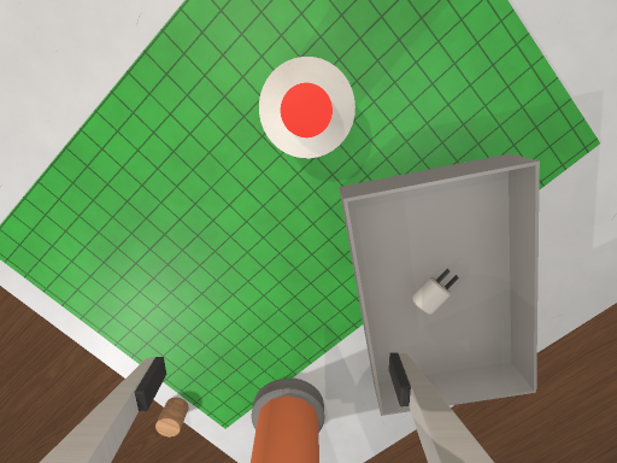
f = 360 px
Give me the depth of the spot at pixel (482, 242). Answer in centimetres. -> 37.8cm
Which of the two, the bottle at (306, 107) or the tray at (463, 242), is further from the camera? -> the tray
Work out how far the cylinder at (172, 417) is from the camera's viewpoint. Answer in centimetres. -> 42.6cm
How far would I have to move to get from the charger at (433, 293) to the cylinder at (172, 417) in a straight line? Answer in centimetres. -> 33.4cm
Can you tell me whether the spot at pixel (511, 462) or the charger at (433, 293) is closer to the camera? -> the charger at (433, 293)
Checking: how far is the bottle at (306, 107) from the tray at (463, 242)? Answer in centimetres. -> 25.2cm
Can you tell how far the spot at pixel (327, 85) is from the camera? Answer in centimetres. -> 22.3cm
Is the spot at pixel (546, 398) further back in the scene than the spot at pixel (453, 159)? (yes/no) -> yes
